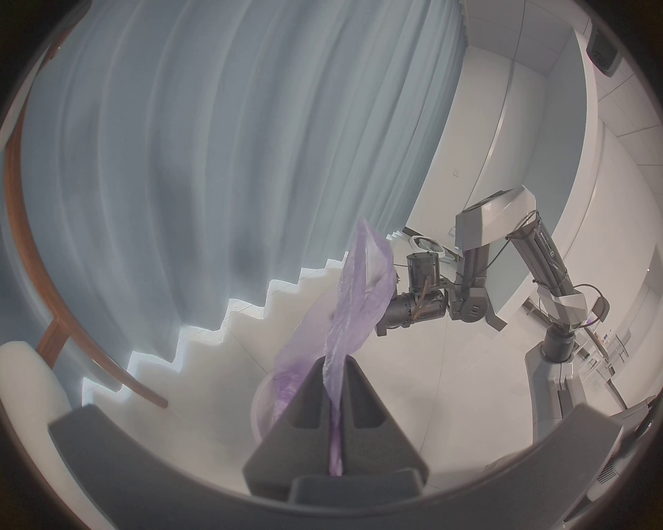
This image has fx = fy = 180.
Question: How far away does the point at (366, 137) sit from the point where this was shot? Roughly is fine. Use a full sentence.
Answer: As far as I can tell, the point at (366, 137) is 66 cm from the camera.

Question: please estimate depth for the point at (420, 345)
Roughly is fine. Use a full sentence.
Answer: From the lens, the point at (420, 345) is about 75 cm away.

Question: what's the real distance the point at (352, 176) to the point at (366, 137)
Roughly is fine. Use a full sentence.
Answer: The distance separating the point at (352, 176) and the point at (366, 137) is roughly 18 cm.

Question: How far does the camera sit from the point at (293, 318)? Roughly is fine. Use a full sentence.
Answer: The camera depth at the point at (293, 318) is 71 cm.

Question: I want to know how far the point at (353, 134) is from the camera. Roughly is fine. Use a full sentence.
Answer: From the viewpoint of this photo, the point at (353, 134) is 60 cm away.

